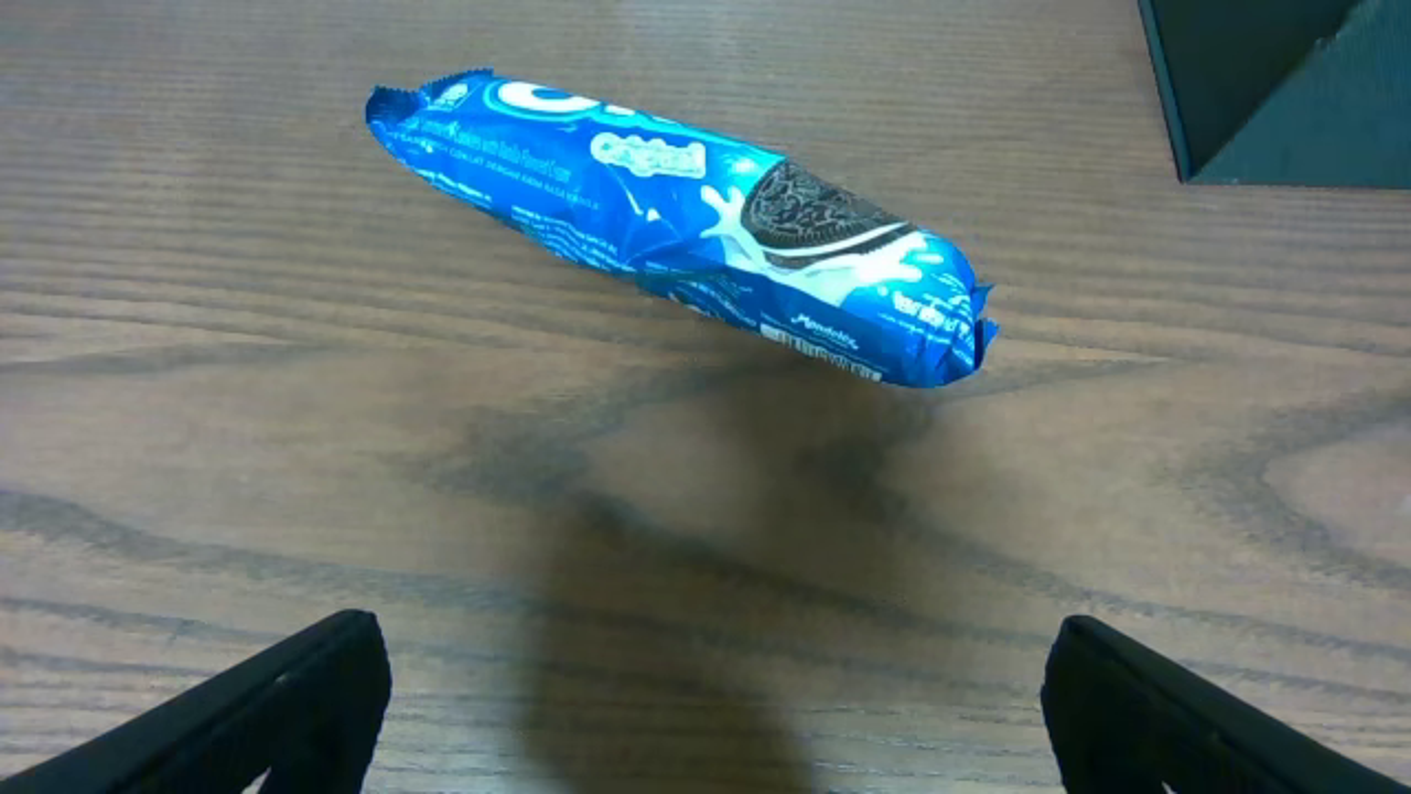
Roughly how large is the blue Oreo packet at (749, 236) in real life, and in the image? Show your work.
Physical span: about 18.3 cm
Edges: (375, 89), (994, 333)
Span in the image = sqrt((994 - 375)^2 + (333 - 89)^2) = 665 px
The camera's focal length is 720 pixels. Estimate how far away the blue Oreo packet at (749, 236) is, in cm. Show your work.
Depth = focal length * physical span / span in the image = 720 * 18.3 / 665 = 19.8 cm
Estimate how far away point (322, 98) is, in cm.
25.5
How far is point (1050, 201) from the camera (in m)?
0.24
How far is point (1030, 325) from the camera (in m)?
0.22
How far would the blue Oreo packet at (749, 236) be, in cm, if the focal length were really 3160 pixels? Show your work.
Depth = focal length * physical span / span in the image = 3160 * 18.3 / 665 = 87.0 cm
